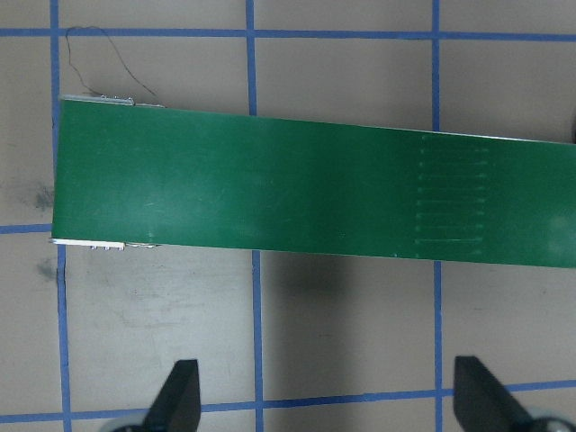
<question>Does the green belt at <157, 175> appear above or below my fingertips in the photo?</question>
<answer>above</answer>
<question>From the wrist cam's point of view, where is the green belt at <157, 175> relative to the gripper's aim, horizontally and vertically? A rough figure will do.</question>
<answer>left 0.16 m / up 0.07 m</answer>
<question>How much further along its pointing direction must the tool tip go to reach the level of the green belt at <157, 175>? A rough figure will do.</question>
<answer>0.31 m</answer>
